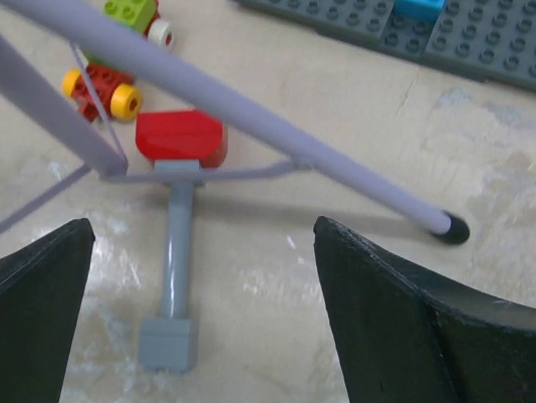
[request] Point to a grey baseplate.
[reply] (493, 20)
